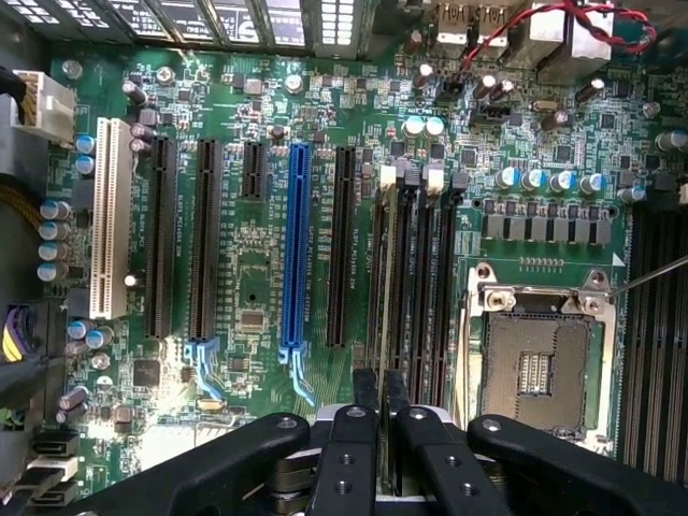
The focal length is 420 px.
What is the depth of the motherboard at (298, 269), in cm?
19.2
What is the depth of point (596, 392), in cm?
20.2
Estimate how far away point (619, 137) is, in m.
0.199
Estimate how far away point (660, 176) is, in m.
0.196
